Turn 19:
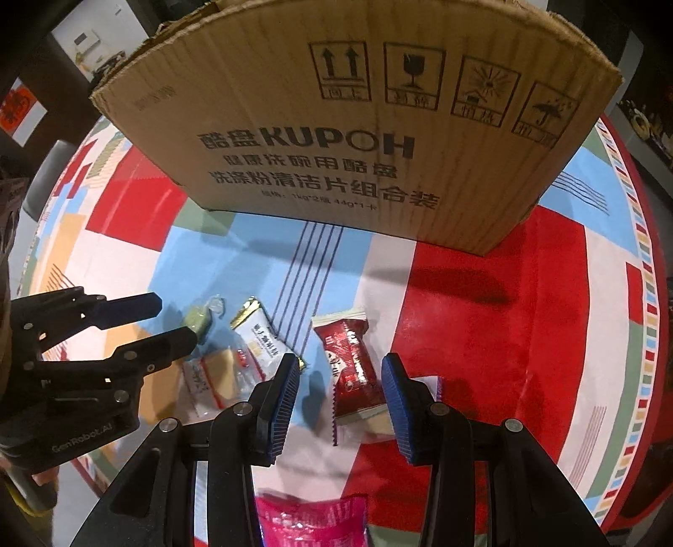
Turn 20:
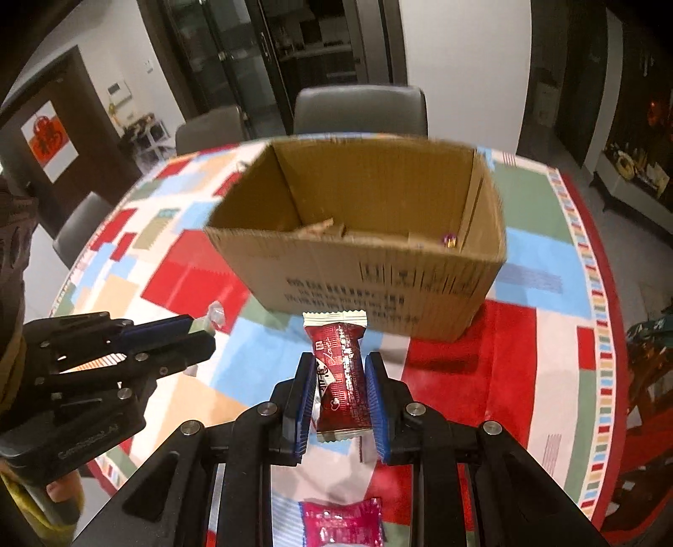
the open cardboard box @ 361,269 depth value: 18.0 centimetres
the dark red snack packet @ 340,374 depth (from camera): 11.3 centimetres
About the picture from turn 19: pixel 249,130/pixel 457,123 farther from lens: Pixel 249,130
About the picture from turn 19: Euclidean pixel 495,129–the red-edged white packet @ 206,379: 20.7 centimetres
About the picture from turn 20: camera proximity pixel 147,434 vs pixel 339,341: Pixel 339,341
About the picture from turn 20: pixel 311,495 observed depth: 19.9 centimetres
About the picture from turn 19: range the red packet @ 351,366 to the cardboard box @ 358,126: 11.4 centimetres
